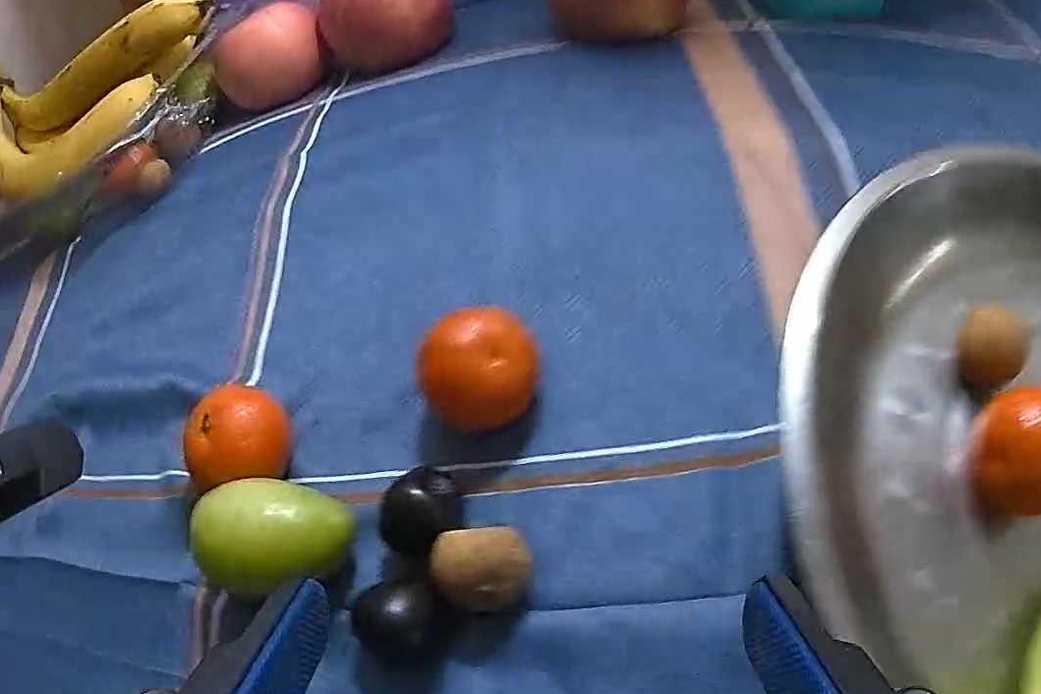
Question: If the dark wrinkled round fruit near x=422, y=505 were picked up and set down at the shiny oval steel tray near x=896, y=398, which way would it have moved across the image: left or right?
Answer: right

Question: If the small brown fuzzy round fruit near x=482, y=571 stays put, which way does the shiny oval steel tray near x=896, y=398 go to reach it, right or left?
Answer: left

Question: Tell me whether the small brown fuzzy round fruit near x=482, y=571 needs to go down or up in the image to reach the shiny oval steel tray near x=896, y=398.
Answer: up

